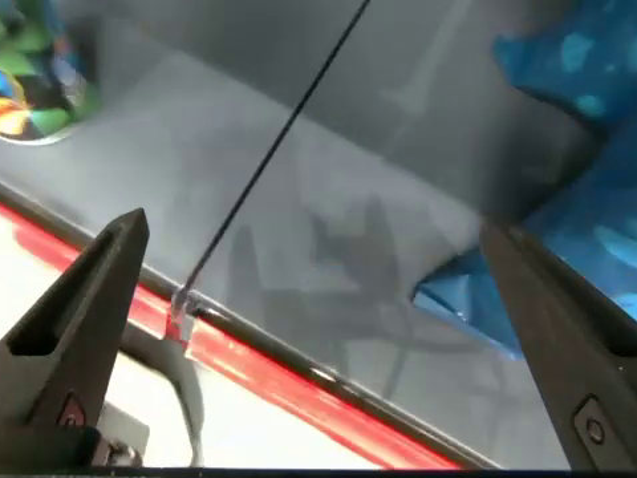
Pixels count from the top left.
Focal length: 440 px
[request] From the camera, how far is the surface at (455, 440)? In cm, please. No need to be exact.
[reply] Approx. 23 centimetres.
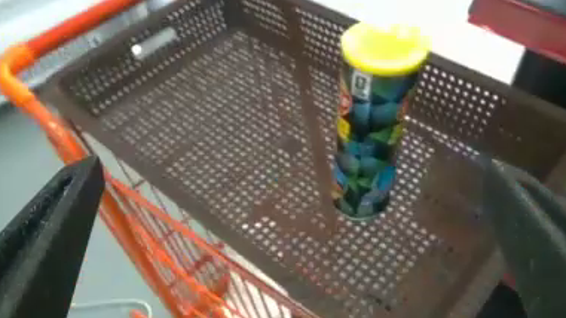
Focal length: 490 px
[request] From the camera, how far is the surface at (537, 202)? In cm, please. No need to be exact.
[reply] Approx. 11 centimetres.
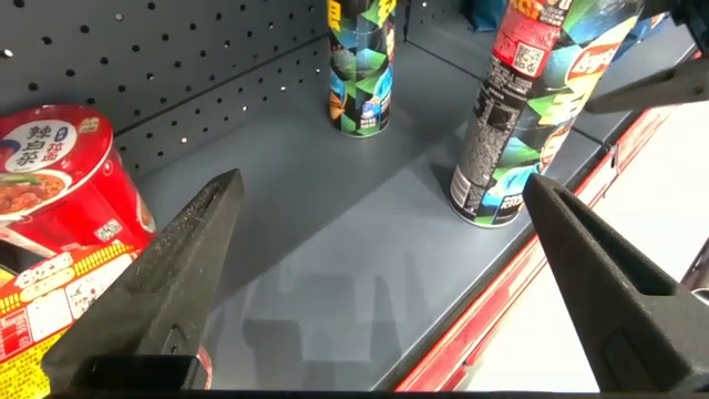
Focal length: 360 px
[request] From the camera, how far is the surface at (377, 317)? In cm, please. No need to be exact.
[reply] Approx. 27 centimetres.
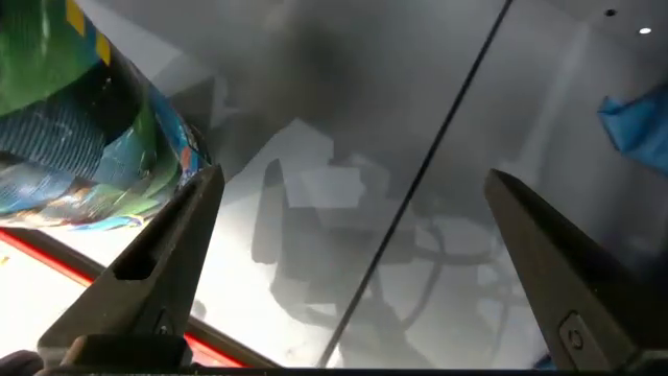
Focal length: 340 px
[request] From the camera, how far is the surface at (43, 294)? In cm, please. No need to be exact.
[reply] Approx. 18 centimetres.
